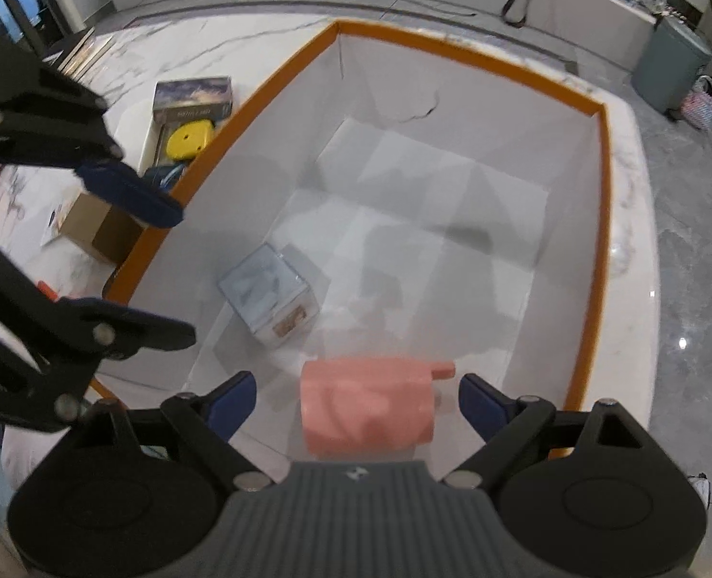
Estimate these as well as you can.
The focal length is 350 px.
Who's closer to the camera, the point at (462, 444) or the point at (210, 112)? -> point at (462, 444)
Report the depth value at the point at (525, 249). Give it in millimetres. Leave out the unit. -> 273
Guess how far the point at (141, 197) is from the lens. Give it in millimetres. Leave out the unit. -> 134
